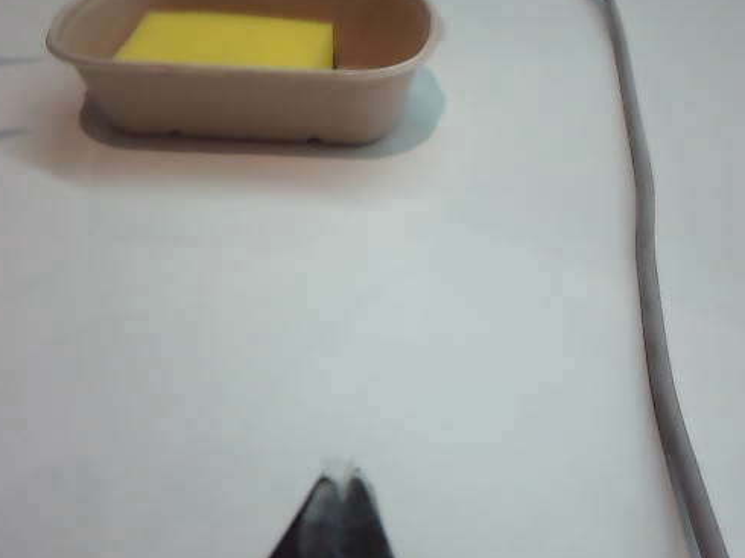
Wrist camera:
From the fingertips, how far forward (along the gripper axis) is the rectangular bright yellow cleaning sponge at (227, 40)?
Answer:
30.5 cm.
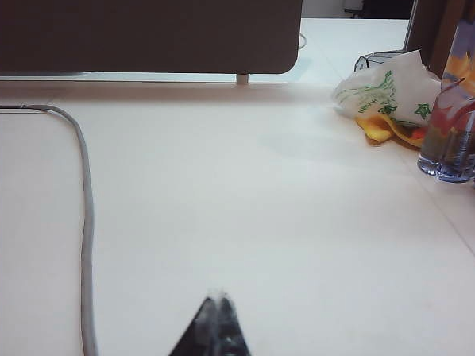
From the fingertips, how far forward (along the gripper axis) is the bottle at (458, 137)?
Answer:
29.2 cm.
